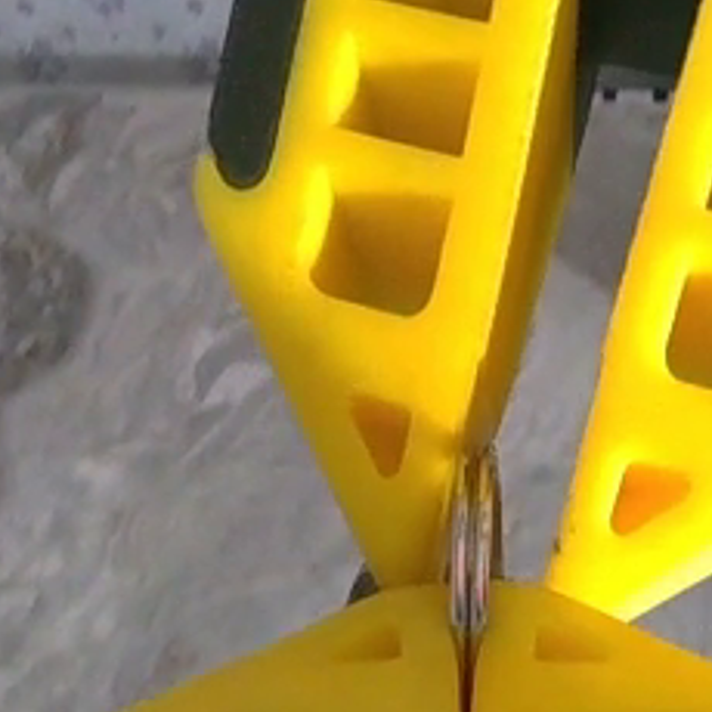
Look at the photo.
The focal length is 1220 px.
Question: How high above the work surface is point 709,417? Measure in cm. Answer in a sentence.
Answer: Point 709,417 is 30.9cm above the work surface.

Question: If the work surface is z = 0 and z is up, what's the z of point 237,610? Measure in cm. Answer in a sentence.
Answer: Relative to the work surface, the height of point 237,610 is 0.0cm.

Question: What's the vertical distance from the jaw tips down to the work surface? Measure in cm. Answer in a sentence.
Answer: The tool tip's height over the work surface is 29.3cm.

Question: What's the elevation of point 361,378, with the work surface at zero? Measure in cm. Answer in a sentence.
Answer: Point 361,378 is 30.9cm above the work surface.

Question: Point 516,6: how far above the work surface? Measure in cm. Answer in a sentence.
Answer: Measured up from the work surface, point 516,6 is at 33.1cm.

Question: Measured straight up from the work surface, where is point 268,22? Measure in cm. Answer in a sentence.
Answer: Relative to the work surface, the height of point 268,22 is 32.9cm.

